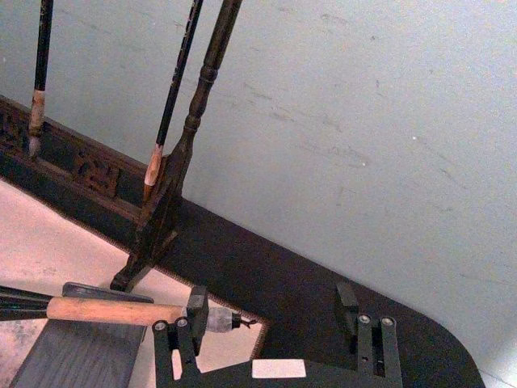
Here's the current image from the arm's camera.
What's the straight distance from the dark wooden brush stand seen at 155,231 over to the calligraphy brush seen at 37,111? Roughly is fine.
15 centimeters
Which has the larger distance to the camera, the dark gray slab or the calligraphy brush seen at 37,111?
the calligraphy brush
